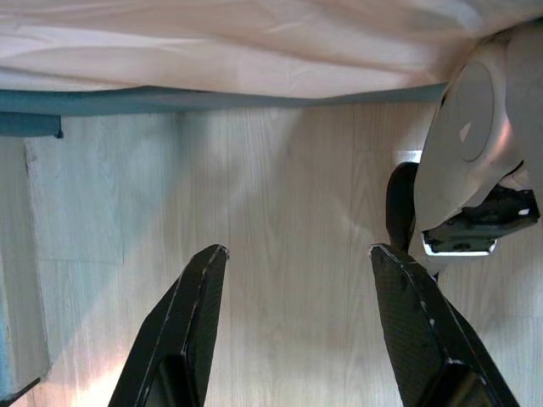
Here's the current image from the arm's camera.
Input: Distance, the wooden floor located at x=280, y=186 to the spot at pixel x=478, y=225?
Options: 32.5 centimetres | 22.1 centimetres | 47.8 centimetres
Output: 32.5 centimetres
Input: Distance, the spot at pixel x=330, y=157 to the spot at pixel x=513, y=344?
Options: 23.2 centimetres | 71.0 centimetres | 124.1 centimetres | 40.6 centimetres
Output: 40.6 centimetres
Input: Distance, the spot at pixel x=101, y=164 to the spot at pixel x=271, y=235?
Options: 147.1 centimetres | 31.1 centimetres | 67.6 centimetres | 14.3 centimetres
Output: 31.1 centimetres
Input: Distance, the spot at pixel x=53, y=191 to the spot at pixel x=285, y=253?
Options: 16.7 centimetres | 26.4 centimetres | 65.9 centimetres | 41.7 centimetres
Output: 41.7 centimetres
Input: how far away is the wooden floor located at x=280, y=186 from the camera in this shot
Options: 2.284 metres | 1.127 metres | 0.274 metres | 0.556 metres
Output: 0.556 metres
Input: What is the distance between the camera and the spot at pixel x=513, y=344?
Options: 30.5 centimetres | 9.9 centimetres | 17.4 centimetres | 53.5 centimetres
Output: 53.5 centimetres
